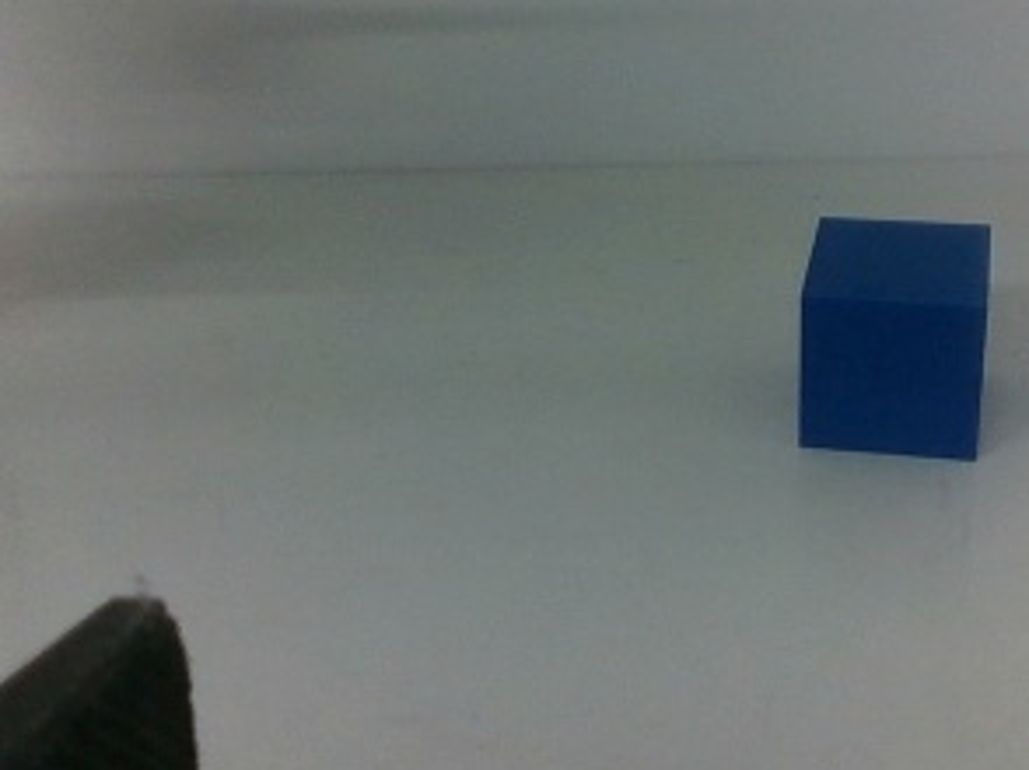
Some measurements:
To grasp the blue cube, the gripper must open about 2 inches.
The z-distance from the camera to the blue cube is 17 inches.
